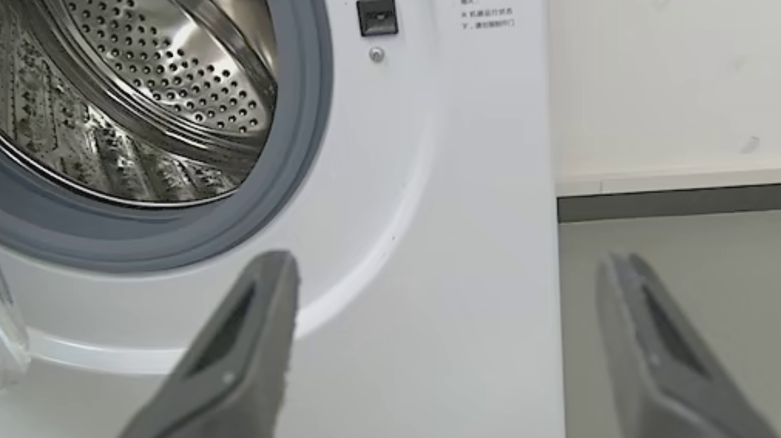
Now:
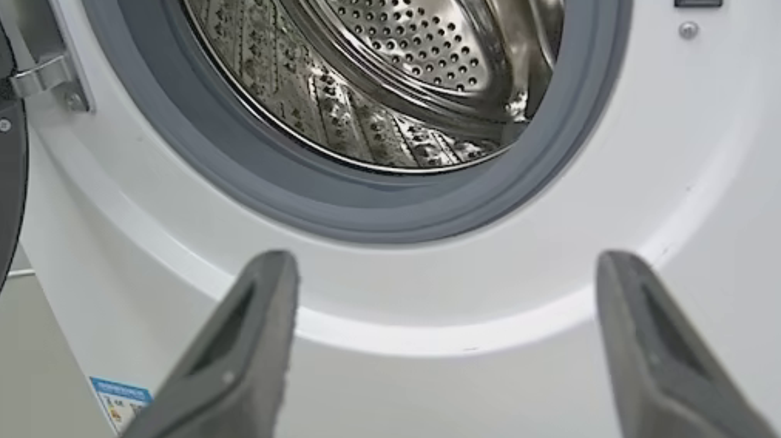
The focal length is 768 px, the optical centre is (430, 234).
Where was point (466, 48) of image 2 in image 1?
[243, 92]
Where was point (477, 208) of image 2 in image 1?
[230, 228]
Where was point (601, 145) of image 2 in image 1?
[328, 157]
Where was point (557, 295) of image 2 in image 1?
[317, 294]
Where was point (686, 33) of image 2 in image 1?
[375, 57]
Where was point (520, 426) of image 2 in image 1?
[307, 420]
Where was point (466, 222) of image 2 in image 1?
[227, 239]
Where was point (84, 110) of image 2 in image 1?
out of view
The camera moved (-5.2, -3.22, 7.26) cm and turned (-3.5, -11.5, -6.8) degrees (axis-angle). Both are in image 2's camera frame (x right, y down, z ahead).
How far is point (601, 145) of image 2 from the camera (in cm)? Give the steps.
In image 1: (328, 157)
Lens distortion: small
With the camera's turn undone = (328, 157) rotated by (3.5, 11.5, 6.8) degrees = (495, 107)
Shift in x = 495 - 601 = -106 px
Pixels from centre = 495 - 430 = 65 px
Depth = (focal length × move right - pixels from centre × move ahead) / shift = (768 × (-5.2) - 65 × 7.26) / (-106) = (-3993.6 - 471.9) / (-106) = -4465.5 / (-106) = 42.1 cm
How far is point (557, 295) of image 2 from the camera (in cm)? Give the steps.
In image 1: (317, 294)
Lens distortion: small
With the camera's turn undone = (317, 294) rotated by (3.5, 11.5, 6.8) degrees = (468, 242)
Shift in x = 468 - 557 = -89 px
Pixels from centre = 468 - 430 = 38 px
Depth = (focal length × move right - pixels from centre × move ahead) / shift = (768 × (-5.2) - 38 × 7.26) / (-89) = (-3993.6 - 275.88) / (-89) = -4269.48 / (-89) = 48.0 cm
